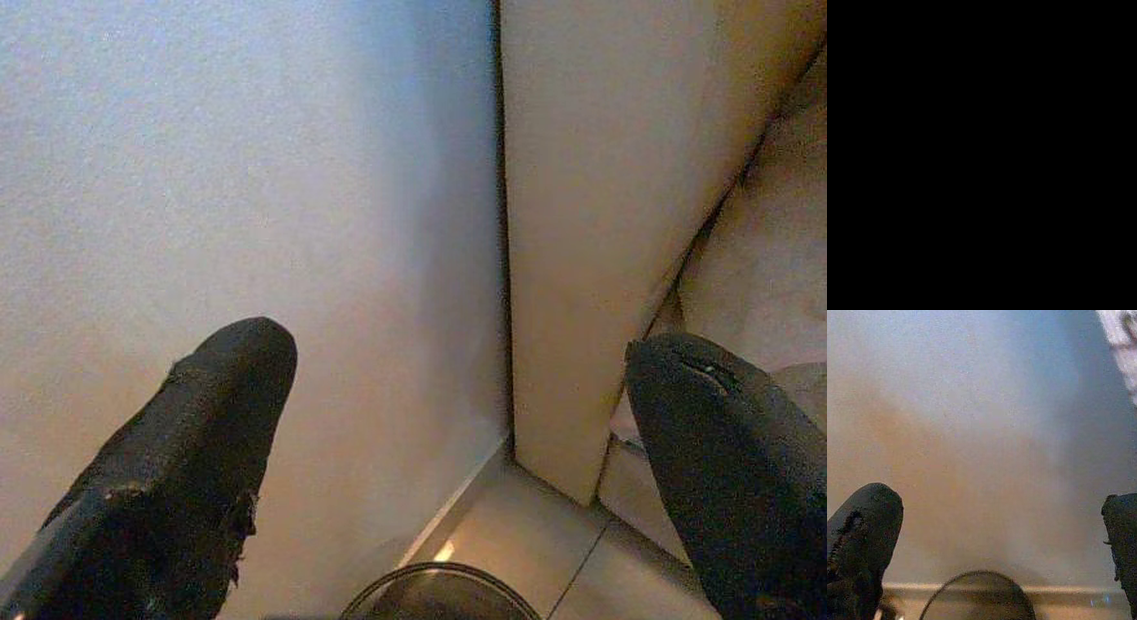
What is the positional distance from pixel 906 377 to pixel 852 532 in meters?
0.321

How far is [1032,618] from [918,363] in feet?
1.677

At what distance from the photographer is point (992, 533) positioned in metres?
0.620

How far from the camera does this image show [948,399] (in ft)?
1.257

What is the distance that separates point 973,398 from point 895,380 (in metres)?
0.094

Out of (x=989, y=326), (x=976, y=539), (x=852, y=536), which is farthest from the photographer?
(x=976, y=539)

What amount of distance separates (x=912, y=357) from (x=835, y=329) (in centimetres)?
8.3

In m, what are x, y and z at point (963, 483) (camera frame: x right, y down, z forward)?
(-0.029, 0.030, 0.506)

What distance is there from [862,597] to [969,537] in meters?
0.587

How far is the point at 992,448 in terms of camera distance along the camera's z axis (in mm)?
438

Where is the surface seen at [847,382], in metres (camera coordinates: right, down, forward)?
(-0.162, -0.099, 0.380)

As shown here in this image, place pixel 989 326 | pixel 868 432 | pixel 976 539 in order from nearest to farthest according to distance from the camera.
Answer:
1. pixel 989 326
2. pixel 868 432
3. pixel 976 539

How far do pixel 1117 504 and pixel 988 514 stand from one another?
47.7 centimetres

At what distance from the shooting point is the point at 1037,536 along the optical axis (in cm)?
61.1

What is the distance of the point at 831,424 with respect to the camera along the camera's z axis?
1.427 feet

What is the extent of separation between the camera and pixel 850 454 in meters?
0.479

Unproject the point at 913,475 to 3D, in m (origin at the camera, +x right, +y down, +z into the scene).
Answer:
(-0.109, 0.016, 0.503)

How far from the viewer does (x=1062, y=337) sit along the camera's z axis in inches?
11.98

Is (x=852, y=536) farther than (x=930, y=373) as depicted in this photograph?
No

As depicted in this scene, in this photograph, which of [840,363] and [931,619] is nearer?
[840,363]

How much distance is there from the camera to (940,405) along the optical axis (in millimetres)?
391

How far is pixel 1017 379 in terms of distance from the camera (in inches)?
13.73
